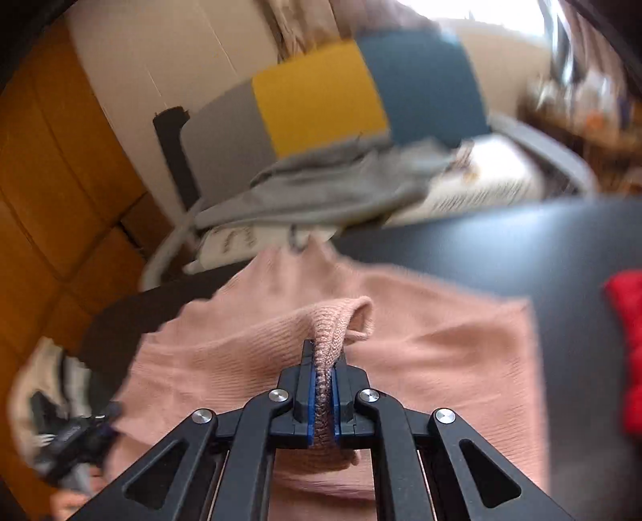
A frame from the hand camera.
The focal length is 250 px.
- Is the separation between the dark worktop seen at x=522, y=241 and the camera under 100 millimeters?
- no
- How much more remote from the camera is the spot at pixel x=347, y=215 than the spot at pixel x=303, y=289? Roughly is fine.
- My estimate is 309 millimeters.
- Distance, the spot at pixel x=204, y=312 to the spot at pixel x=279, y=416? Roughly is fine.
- Estimated: 258 millimeters.
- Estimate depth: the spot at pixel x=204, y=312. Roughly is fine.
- Estimated at 295 millimeters.
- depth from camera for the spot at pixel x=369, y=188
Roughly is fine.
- The depth is 597 millimeters.
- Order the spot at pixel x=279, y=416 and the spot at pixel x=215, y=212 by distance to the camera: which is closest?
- The spot at pixel x=279, y=416, by the look of it.
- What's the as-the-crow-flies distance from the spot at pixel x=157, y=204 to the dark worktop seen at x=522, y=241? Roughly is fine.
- Roughly 1658 millimeters.
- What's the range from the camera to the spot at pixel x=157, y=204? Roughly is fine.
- Around 1234 millimeters.
